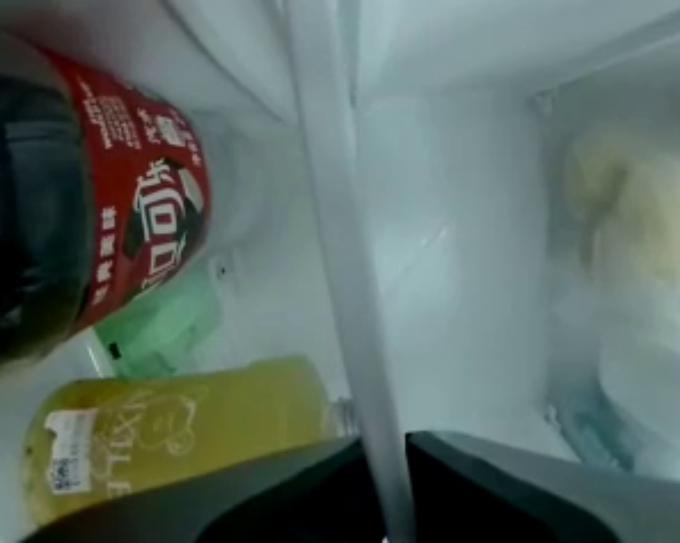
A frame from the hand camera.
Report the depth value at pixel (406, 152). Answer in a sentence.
In this image, the depth of pixel (406, 152) is roughly 30.7 cm.
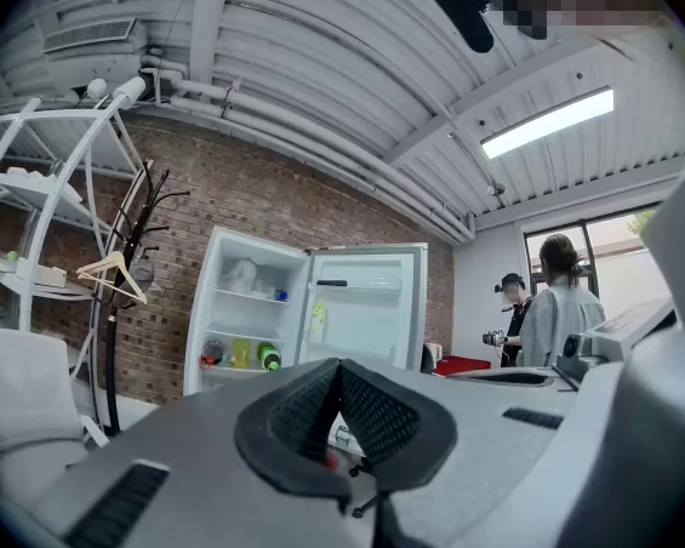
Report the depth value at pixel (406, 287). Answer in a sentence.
In this image, the depth of pixel (406, 287) is roughly 61.3 cm.
